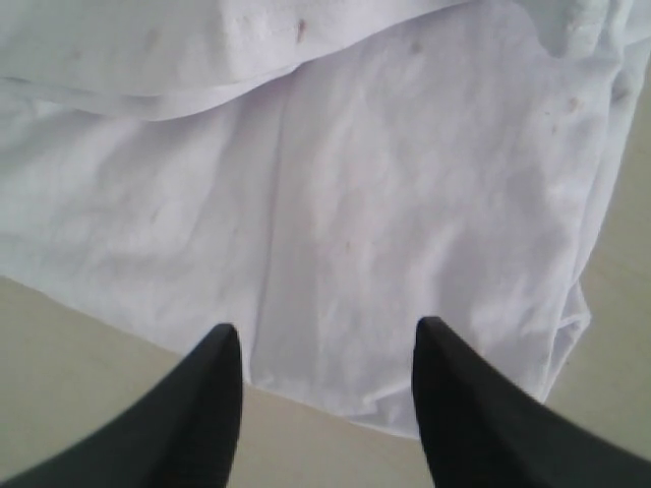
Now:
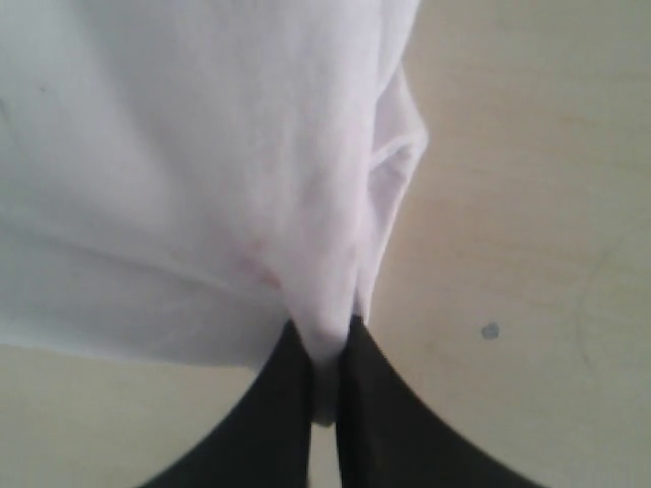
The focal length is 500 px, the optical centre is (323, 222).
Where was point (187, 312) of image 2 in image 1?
out of view
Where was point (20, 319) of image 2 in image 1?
out of view
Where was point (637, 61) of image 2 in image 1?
out of view
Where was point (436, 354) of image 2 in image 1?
out of view
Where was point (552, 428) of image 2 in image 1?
out of view
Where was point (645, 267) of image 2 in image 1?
out of view
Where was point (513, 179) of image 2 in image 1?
out of view
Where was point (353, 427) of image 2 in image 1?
on the gripper
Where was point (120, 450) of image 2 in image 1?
out of view
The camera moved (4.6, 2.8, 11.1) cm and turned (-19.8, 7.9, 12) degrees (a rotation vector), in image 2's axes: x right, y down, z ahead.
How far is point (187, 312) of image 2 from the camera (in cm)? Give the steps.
Match in image 1: out of view, so can't triangulate
Depth by eye: about 13.2 cm
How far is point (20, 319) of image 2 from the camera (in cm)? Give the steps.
Match in image 1: out of view, so can't triangulate
Depth by eye: about 13.7 cm
